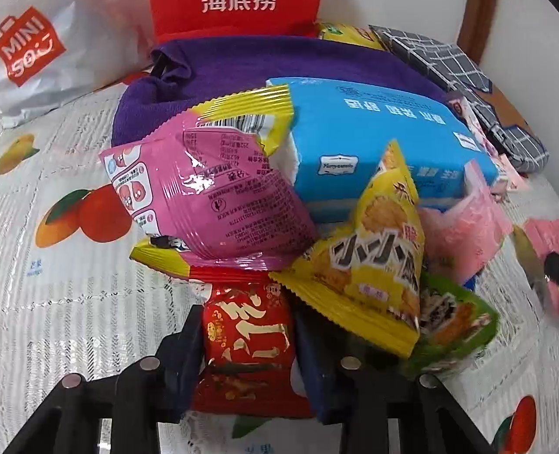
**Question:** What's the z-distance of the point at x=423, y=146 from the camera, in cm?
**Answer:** 13.1

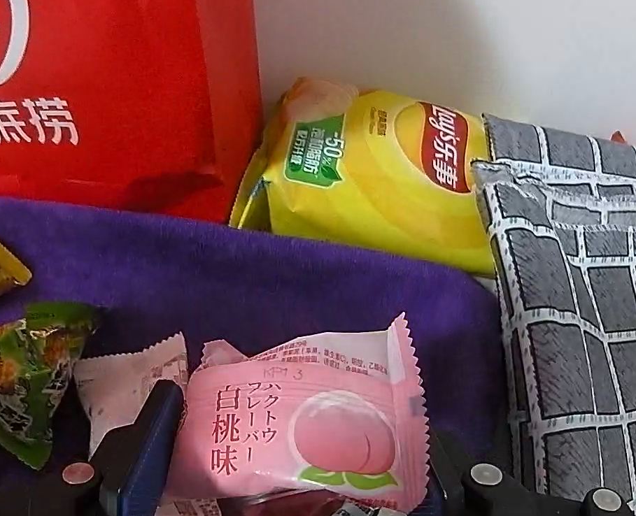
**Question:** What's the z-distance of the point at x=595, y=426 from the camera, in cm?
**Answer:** 13.7

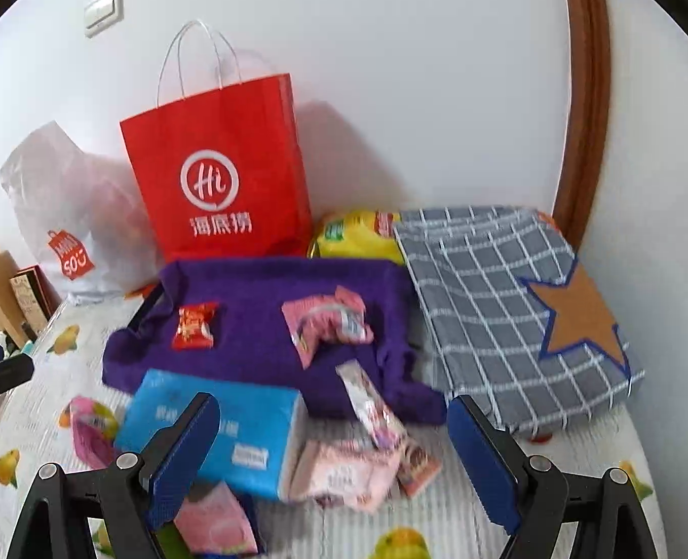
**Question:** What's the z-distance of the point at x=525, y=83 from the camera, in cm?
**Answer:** 37.3

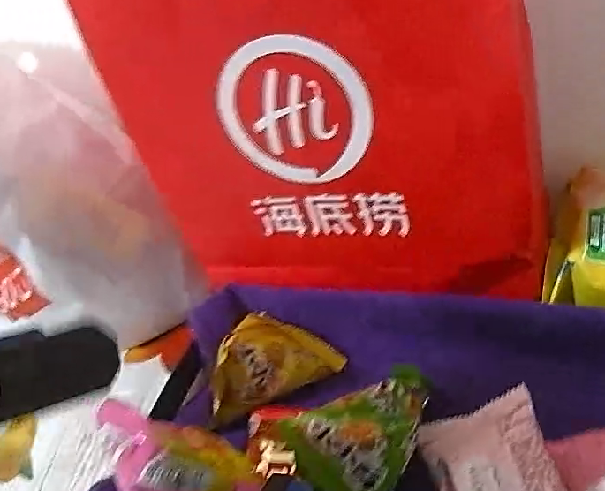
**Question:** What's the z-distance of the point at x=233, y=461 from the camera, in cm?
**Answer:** 23.4

